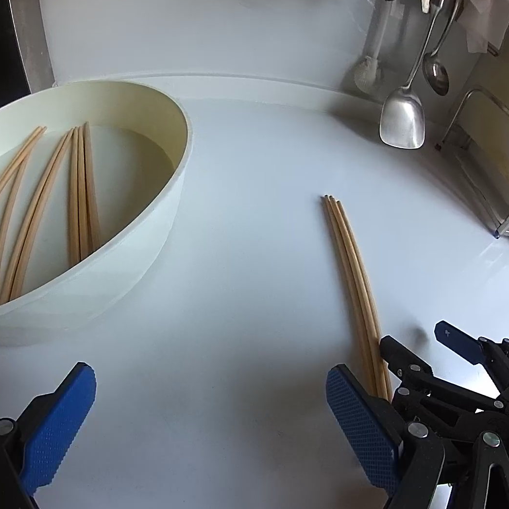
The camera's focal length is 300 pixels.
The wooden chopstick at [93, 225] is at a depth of 213 millimeters.
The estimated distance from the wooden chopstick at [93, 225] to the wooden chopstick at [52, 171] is 97 millimeters.
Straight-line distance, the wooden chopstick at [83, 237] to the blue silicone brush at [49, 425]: 162 millimeters.
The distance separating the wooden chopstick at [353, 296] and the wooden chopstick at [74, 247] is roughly 221 millimeters.
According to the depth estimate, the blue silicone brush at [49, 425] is 72 millimeters from the camera.
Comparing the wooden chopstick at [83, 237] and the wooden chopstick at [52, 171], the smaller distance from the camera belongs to the wooden chopstick at [83, 237].
